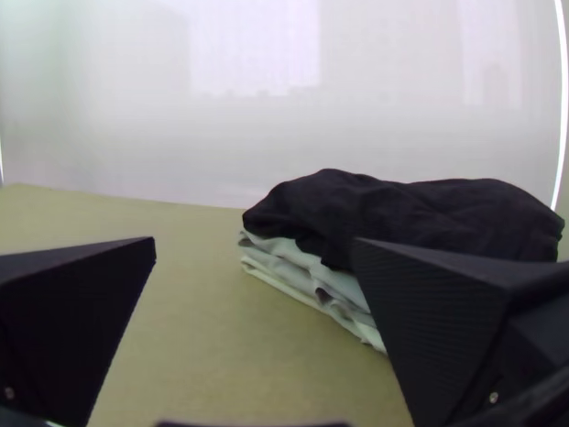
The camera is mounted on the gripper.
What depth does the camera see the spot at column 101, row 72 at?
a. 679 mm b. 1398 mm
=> a.
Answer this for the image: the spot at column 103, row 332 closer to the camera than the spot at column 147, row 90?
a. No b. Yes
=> b.
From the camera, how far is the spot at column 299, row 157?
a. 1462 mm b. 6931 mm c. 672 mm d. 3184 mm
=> c.
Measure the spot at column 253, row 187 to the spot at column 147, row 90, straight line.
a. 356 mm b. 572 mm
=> a.
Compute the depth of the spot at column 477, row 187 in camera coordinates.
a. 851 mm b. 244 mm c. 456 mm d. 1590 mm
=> b.
